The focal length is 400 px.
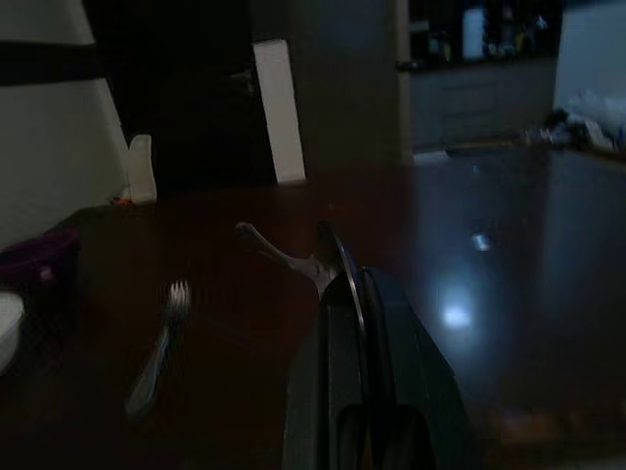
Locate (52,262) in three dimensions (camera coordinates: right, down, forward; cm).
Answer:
(-34.1, 4.1, 50.9)

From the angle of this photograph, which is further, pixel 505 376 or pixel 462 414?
pixel 505 376

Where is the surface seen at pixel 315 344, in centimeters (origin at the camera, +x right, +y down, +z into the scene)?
(0.0, 2.3, 8.0)

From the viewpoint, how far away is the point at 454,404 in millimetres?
68

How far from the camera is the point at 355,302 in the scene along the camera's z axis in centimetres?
8.6

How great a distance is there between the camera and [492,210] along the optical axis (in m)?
0.592

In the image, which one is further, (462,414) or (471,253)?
(471,253)

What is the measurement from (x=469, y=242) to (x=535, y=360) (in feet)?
0.706

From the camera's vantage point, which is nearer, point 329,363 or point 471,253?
point 329,363

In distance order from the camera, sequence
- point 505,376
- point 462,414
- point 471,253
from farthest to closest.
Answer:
point 471,253 > point 505,376 > point 462,414

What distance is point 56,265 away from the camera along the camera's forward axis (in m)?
0.513

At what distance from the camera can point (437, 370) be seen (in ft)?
0.238

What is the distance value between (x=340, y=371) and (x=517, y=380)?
0.909 feet

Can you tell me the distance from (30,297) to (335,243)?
52.0 centimetres

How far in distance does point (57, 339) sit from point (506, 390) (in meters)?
0.427

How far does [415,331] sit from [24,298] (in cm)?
55.3

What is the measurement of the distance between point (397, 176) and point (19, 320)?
2.254ft

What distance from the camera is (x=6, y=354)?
1.292ft

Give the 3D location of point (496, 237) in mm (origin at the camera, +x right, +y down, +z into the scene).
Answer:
(234, 8, 508)

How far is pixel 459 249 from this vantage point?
48.8cm

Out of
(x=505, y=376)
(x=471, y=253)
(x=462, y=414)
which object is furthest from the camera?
(x=471, y=253)

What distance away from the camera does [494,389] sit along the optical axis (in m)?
0.287

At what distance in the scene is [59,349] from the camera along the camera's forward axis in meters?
0.395
